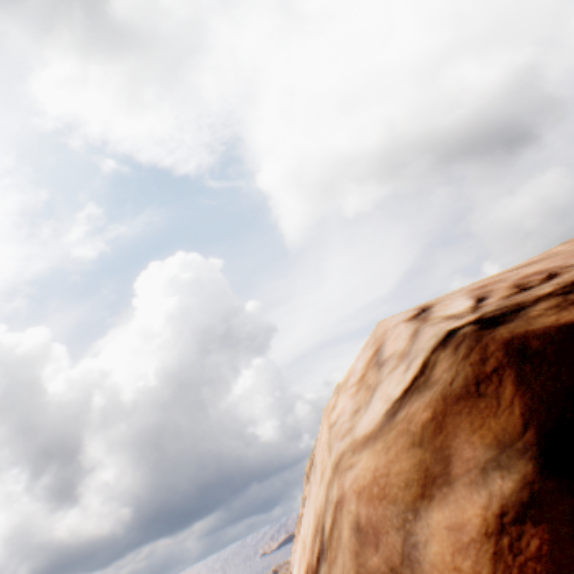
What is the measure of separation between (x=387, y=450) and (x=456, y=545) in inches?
17.8

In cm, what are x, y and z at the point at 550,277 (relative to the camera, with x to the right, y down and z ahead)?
(152, -7, 331)

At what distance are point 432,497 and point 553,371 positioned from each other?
67 cm

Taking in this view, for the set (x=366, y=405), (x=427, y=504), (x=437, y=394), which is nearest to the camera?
(x=427, y=504)

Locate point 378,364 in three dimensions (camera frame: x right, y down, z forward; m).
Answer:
(0.53, 0.46, 3.36)

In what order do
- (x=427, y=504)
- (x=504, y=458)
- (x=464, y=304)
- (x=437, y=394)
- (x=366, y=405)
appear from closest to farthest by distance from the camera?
1. (x=504, y=458)
2. (x=427, y=504)
3. (x=437, y=394)
4. (x=366, y=405)
5. (x=464, y=304)

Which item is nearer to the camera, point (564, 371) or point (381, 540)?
point (564, 371)

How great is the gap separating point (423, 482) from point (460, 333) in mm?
701

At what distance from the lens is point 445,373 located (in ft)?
8.05

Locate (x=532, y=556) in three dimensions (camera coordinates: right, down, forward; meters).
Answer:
(0.77, 0.85, 1.91)

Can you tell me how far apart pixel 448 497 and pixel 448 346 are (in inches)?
27.3

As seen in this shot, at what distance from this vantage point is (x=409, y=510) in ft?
7.43

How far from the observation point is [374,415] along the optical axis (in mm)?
2848

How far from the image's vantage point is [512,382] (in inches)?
85.4

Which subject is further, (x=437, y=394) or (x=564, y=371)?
(x=437, y=394)

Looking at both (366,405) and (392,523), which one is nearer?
(392,523)

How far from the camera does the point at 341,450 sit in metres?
2.95

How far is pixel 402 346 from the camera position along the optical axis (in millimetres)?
3179

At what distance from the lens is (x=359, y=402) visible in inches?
126

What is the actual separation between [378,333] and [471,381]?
154 centimetres

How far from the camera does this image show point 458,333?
8.57 feet

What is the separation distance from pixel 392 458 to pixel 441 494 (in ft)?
0.86

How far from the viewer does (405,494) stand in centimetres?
230
